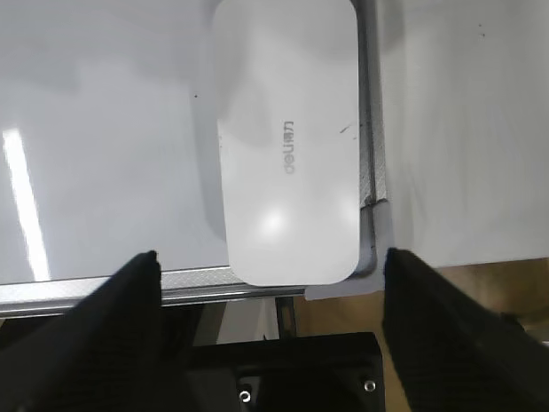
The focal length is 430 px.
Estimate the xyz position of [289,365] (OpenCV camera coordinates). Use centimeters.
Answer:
(0.9, 9.4, 26.2)

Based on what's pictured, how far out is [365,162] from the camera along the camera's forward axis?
0.229 metres

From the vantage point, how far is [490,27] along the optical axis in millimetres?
213

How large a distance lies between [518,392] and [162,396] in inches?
9.97

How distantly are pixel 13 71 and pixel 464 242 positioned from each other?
0.840 feet

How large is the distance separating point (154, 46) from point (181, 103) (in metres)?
0.031

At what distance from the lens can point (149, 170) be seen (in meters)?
0.235

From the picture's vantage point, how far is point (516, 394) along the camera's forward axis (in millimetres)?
62

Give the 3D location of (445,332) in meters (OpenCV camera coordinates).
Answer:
(0.033, 0.024, 0.085)

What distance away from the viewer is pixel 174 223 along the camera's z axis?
0.242 metres

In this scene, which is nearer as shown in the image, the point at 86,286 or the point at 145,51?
the point at 145,51

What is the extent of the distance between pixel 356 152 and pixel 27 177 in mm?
177

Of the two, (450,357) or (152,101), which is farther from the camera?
(152,101)

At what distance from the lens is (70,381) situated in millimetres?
72

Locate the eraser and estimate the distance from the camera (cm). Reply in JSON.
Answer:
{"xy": [286, 138], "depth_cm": 19.6}

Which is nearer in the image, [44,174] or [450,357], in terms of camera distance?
[450,357]

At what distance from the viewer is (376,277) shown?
23.8 centimetres

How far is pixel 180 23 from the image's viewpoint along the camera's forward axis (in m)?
0.216
